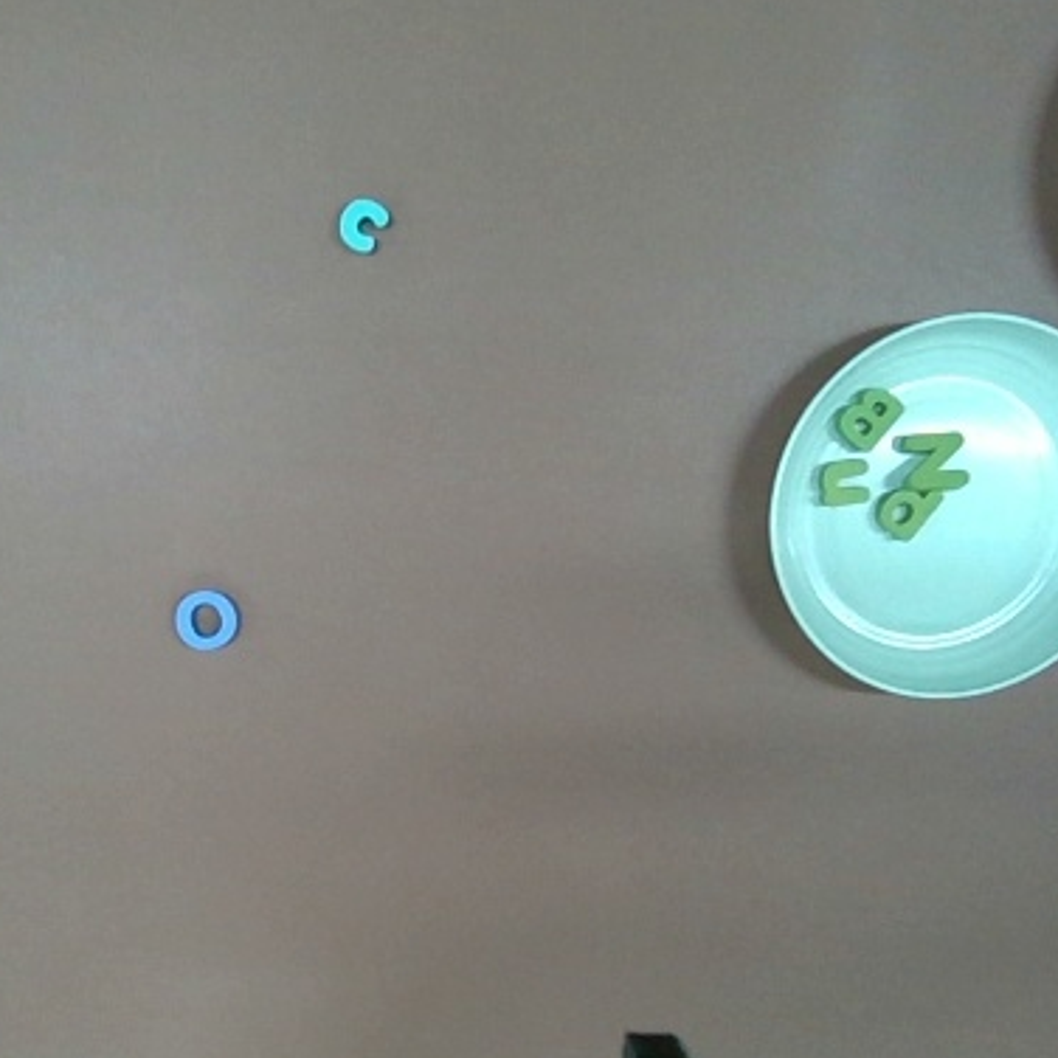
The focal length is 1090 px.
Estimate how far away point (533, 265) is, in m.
0.557
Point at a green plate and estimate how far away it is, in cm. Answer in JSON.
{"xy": [960, 505], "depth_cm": 58.0}
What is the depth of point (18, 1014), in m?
0.640
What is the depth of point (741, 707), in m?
0.606
